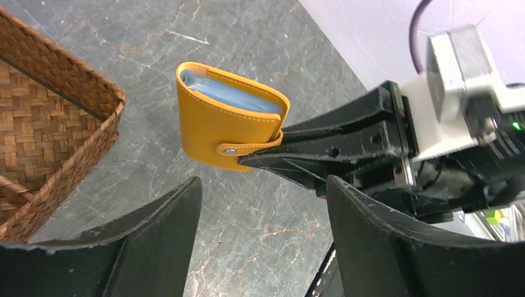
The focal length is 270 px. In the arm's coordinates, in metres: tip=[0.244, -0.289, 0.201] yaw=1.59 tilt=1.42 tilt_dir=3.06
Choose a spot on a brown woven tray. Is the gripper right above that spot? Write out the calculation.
Brown woven tray: pixel (60, 101)
Going straight down, the gripper lands at: (173, 238)
Offset right in the image: about -0.139 m
Offset up in the image: about 0.124 m
Image right, in the arm's axes = (cos(yaw), sin(yaw)) = (cos(1.59), sin(1.59)) = (-0.019, 1.000)
Image up, in the arm's axes = (-sin(yaw), cos(yaw)) = (-1.000, -0.019)
Move = offset right * image right + offset up * image up = -0.139 * (-0.019, 1.000) + 0.124 * (-1.000, -0.019) = (-0.121, -0.141) m
Goal = tip + move = (0.244, -0.289) + (-0.121, -0.141) = (0.123, -0.430) m
Distance to move = sqrt((-0.121)^2 + (-0.141)^2) = 0.186 m
Lined up (within 0.02 m)? 0.186 >= 0.02, so no
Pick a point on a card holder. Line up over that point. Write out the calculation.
Card holder: pixel (232, 108)
Going straight down, the gripper lands at: (173, 238)
Offset right in the image: about -0.018 m (as if seen from straight overhead; perspective puts the point's pixel right of the landing spot)
Offset up in the image: about 0.048 m
Image right, in the arm's axes = (cos(yaw), sin(yaw)) = (cos(1.59), sin(1.59)) = (-0.019, 1.000)
Image up, in the arm's axes = (-sin(yaw), cos(yaw)) = (-1.000, -0.019)
Move = offset right * image right + offset up * image up = -0.018 * (-0.019, 1.000) + 0.048 * (-1.000, -0.019) = (-0.048, -0.019) m
Goal = tip + move = (0.244, -0.289) + (-0.048, -0.019) = (0.196, -0.308) m
Distance to move = sqrt((-0.048)^2 + (-0.019)^2) = 0.052 m
Lined up before moving (within 0.02 m)? 0.052 >= 0.02, so no
